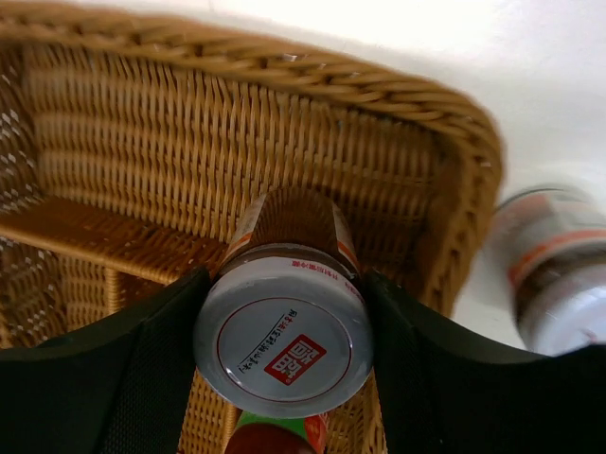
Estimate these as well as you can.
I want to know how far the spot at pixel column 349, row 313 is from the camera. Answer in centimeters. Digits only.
11.1
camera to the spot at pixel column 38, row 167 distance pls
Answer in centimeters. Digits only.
25.8
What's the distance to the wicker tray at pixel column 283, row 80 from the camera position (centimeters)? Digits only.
15.1
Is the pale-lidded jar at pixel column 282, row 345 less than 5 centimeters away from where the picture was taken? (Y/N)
N
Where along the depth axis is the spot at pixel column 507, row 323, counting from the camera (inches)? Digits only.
9.5
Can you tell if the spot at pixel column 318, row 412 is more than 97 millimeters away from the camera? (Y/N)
Y
